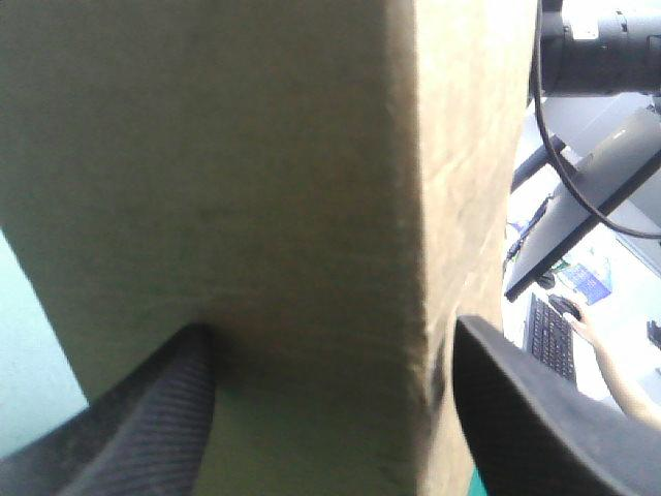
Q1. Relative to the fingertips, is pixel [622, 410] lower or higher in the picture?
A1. Lower.

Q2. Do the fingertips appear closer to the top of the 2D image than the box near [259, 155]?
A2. No.

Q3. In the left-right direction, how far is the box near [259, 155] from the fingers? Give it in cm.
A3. 1.4 cm left.

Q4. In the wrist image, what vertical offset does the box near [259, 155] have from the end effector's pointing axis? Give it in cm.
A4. 5.0 cm up.

